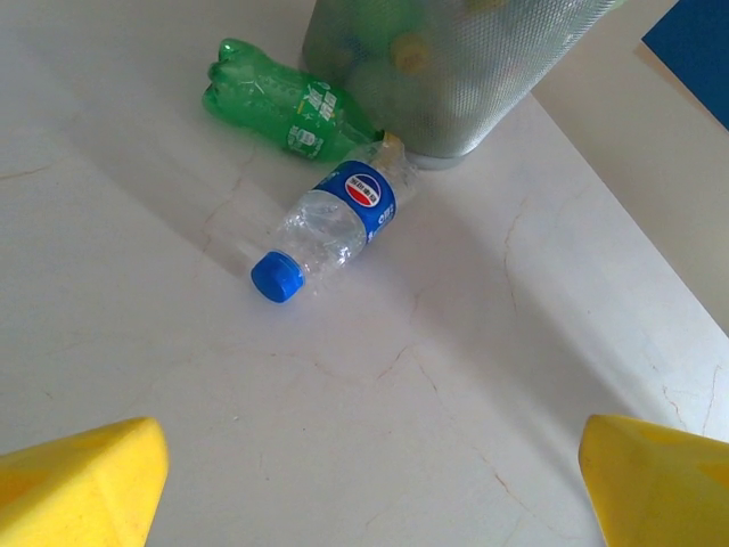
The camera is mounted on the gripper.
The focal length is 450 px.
How far does the bin seen at [455, 70] sit from the gripper fingertips? Reply in plain English.

The bin seen at [455, 70] is 33.3 centimetres away.

Is the blue label seen at [362, 196] at a distance of less than 10 centimetres from the tips of the gripper fingers? Yes or no?

no

